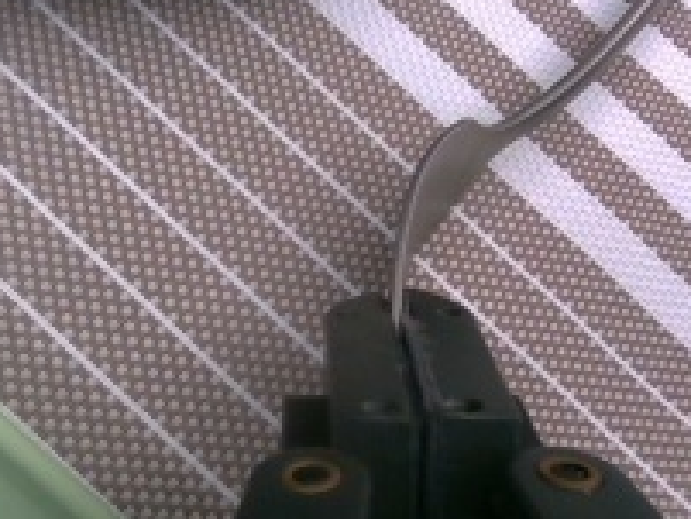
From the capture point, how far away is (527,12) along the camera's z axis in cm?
15.6

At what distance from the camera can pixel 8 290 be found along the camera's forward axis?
0.351ft

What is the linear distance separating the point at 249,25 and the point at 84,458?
0.260 feet

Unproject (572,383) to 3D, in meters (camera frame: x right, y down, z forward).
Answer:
(0.039, 0.022, 0.130)

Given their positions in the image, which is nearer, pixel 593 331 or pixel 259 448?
pixel 259 448

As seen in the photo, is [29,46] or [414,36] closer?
[29,46]

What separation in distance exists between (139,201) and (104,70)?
0.024 m

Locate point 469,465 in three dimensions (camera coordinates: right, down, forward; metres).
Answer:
(0.013, 0.021, 0.076)

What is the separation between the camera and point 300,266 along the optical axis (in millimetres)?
122

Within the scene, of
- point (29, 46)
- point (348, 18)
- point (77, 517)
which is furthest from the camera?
point (348, 18)

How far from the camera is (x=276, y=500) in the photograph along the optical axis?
0.067m

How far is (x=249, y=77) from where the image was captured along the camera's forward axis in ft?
0.431

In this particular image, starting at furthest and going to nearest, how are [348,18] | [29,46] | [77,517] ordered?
[348,18]
[29,46]
[77,517]

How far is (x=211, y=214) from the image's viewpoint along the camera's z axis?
0.396 ft

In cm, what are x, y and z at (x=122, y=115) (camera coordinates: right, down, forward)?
(-3.6, -2.3, 12.2)

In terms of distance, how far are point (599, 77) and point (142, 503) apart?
0.393ft

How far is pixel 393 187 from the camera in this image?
0.132 metres

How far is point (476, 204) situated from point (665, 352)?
0.044 metres

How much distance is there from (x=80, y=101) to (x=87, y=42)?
0.011 metres

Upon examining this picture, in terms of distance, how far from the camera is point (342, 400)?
3.15 inches

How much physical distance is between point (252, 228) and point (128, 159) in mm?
22

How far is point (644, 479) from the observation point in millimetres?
127

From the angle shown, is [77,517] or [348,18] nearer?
[77,517]
